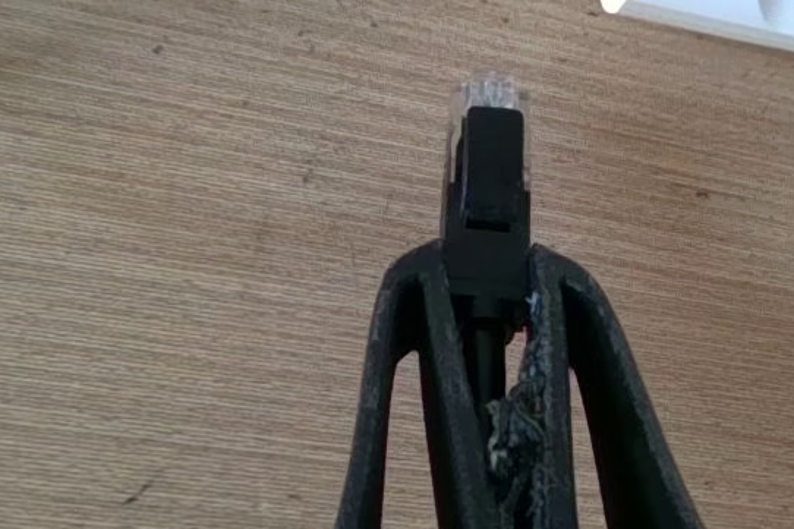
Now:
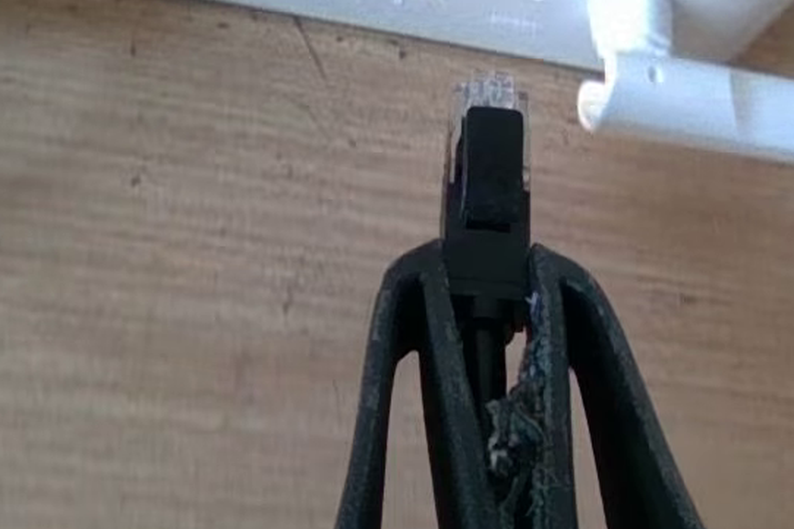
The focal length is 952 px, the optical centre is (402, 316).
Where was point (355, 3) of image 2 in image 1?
out of view
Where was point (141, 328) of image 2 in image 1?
[162, 193]
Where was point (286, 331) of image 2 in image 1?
[306, 203]
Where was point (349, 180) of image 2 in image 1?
[370, 60]
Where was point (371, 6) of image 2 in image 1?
out of view
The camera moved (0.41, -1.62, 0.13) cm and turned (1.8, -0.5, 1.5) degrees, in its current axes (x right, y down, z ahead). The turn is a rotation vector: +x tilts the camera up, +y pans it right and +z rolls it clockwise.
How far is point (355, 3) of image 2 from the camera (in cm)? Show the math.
Match in image 1: out of view, so can't triangulate
Depth by eye ≈ 17.4 cm
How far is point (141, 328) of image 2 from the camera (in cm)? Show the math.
Match in image 1: (162, 193)
Lens distortion: small
Without the rotation = (162, 193) rotated by (-1.8, 0.5, -1.5) degrees = (169, 230)
Parallax in y = 230 − 328 = -98 px
Pixels from centre = 230 − 316 = -86 px
Depth = (focal length × move down − pixels from centre × move ahead) ÷ parallax = (952 × (-1.62) − (-86) × 0.13) ÷ (-98) = (-1542.24 − (-11.18)) ÷ (-98) = -1531.06 ÷ (-98) = 15.6 cm
